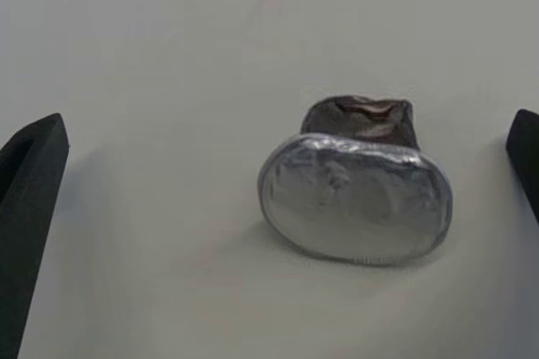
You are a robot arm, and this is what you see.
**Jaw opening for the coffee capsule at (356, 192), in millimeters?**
34mm.

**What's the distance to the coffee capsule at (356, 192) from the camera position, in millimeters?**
106mm.

